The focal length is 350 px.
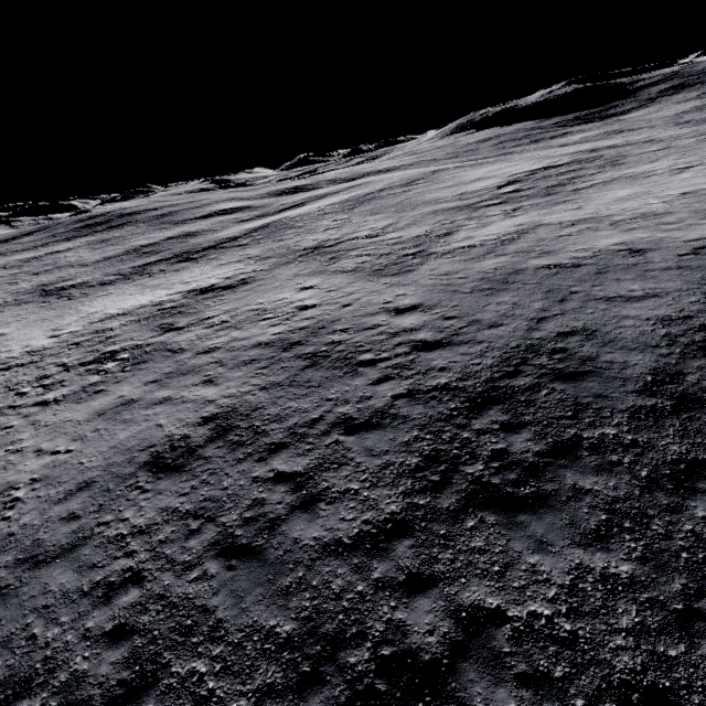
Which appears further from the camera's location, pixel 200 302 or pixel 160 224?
pixel 160 224

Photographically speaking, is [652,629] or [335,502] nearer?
[652,629]

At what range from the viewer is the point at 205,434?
1112 cm

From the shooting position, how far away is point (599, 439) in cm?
773

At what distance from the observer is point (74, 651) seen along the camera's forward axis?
6699mm

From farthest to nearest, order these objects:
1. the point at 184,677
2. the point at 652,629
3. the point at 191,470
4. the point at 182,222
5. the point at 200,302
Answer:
the point at 182,222, the point at 200,302, the point at 191,470, the point at 184,677, the point at 652,629

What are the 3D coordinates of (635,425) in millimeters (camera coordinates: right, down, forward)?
(6231, 1591, 7773)

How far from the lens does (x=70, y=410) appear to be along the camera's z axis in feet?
47.5

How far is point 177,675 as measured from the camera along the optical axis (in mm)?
6074

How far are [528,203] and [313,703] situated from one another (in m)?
26.4

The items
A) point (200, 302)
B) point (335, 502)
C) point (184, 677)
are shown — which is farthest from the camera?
point (200, 302)

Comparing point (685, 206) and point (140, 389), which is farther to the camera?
point (685, 206)

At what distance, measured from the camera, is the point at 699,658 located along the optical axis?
16.0 feet

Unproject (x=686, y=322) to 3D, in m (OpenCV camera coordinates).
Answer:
(9.19, -0.84, 9.72)

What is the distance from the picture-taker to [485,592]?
6051 millimetres

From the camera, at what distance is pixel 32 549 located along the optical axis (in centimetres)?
880

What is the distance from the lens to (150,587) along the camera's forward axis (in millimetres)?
7406

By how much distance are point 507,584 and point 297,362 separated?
31.6 ft

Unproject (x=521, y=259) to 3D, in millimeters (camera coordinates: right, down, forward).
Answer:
(7480, -4145, 15695)

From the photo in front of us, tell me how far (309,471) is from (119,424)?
824 centimetres

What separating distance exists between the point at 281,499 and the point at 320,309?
10.5 metres

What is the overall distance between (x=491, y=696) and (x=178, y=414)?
37.2 ft

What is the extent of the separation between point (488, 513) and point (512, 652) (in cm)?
220
